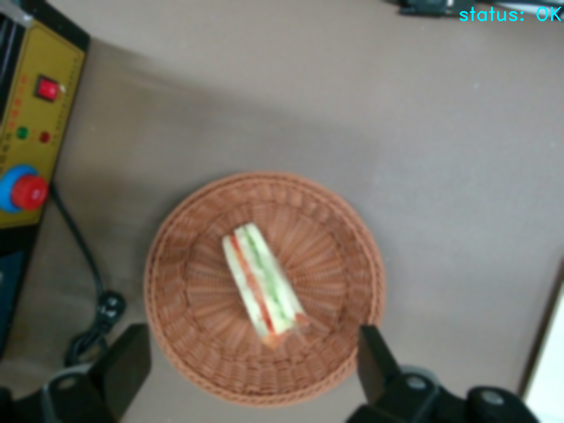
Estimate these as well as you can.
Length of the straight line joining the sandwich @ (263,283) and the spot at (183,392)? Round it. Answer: About 24 cm
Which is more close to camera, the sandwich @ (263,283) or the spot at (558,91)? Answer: The sandwich @ (263,283)
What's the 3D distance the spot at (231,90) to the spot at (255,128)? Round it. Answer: About 6 cm
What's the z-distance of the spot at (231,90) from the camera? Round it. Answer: About 47 cm
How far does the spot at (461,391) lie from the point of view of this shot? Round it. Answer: About 49 cm
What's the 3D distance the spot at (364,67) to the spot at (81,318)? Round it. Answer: About 52 cm
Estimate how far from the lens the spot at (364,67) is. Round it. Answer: About 46 cm
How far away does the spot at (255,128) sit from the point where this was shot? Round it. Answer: About 47 cm
